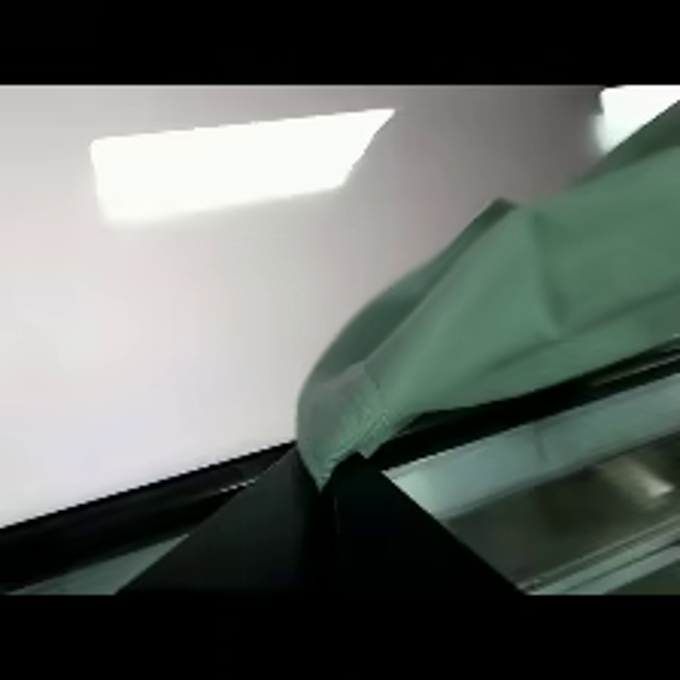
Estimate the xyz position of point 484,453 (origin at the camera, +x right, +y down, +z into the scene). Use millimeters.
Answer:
(102, 63, 444)

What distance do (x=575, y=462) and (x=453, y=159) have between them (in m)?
0.207

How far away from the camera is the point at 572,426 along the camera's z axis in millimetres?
468

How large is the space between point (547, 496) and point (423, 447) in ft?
0.315

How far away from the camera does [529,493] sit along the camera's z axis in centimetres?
45.6

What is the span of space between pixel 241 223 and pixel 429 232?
11.5cm

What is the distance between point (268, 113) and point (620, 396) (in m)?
0.290

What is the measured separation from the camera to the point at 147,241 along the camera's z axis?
1.232ft

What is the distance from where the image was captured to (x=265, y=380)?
1.305ft

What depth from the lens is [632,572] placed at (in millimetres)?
482

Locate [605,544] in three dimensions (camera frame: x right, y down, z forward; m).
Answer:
(0.190, 0.127, 0.477)

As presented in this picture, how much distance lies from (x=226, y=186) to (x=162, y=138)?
0.041m

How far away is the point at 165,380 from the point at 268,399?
57 millimetres

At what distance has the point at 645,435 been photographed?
48.9 centimetres

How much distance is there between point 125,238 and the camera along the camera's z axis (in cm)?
37.2

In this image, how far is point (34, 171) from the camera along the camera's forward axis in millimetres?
356

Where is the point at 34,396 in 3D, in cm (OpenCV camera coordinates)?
(-13.7, 2.2, 35.6)

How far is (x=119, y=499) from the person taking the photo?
370 mm
